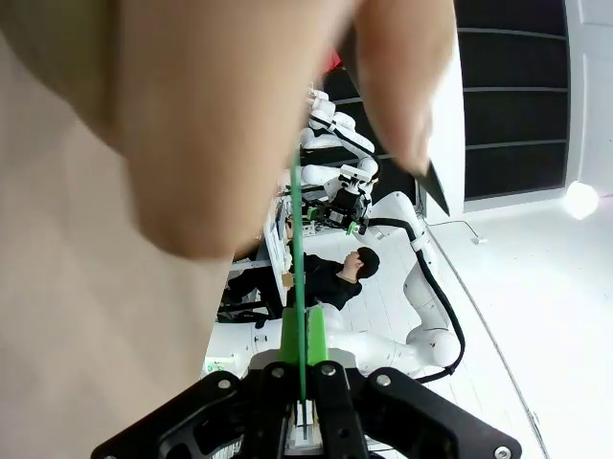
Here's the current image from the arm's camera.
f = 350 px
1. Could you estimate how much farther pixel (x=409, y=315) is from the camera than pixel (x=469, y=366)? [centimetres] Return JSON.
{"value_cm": 82}
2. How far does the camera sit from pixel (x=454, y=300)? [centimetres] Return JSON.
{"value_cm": 352}
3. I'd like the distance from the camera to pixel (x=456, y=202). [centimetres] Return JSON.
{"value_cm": 478}
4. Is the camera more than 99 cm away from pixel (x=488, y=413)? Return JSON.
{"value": true}
